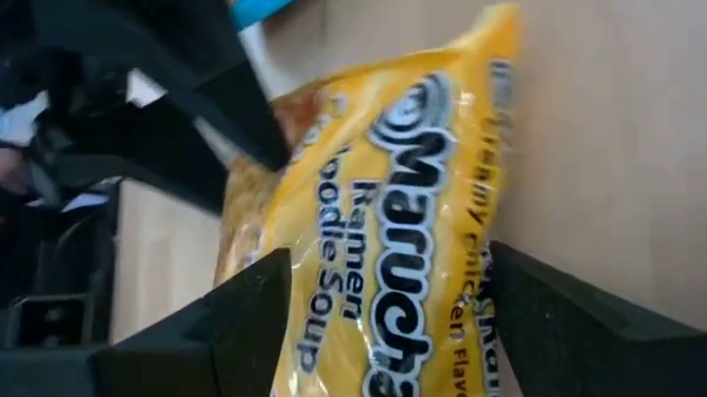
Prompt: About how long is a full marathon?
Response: About 42 kilometres

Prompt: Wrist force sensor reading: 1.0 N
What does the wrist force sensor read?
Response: 1.0 N

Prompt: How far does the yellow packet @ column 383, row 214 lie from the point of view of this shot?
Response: Looks like 9.5 centimetres.

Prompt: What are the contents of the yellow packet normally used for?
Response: Making noodle soup

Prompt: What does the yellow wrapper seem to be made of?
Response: It seems to be made of thin, shiny plastic film.

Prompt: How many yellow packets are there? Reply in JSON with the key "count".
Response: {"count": 1}

